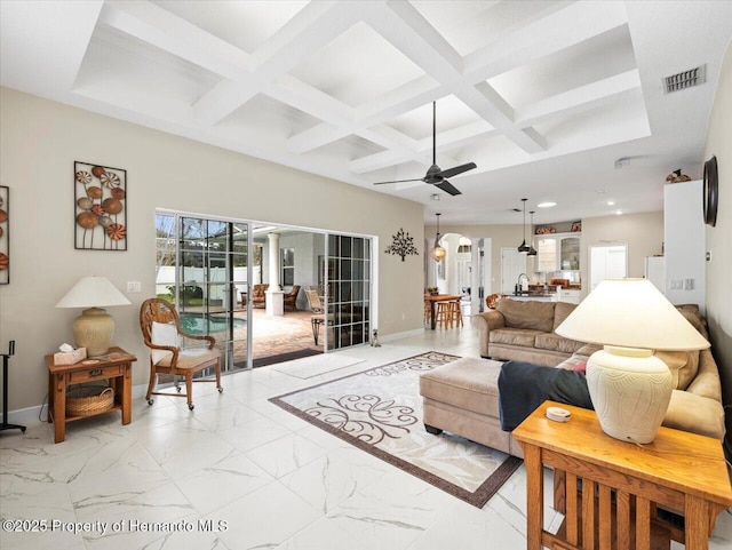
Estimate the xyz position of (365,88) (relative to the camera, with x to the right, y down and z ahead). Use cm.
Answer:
(-1, -190, 360)

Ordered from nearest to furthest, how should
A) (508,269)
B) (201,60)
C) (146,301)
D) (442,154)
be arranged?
(201,60) < (146,301) < (442,154) < (508,269)

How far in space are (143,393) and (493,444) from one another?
3.46 m

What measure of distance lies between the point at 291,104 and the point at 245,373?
3282 mm

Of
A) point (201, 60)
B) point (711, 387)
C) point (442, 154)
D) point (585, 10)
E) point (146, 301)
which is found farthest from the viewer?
point (442, 154)

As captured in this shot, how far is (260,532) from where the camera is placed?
1.80 metres

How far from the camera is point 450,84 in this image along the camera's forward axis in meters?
2.94

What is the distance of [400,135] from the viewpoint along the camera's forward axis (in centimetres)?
446

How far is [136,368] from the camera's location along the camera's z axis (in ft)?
12.1

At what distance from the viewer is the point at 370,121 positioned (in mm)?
3680

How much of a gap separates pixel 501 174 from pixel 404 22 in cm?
361

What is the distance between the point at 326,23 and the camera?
7.41 feet

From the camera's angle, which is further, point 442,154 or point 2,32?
point 442,154

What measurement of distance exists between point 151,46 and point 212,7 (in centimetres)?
92

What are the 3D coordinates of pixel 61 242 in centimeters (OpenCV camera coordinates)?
(-279, -29, 324)

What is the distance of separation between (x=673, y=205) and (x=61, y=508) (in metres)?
6.00

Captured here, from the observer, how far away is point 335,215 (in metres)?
5.76

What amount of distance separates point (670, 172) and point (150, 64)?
6785mm

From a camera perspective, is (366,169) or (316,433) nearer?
(316,433)

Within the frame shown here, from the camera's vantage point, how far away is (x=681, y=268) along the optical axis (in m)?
4.05

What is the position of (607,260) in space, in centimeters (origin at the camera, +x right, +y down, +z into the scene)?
(622, -38, 909)

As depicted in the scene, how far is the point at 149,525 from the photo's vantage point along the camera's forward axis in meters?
1.85

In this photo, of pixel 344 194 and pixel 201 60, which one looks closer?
pixel 201 60
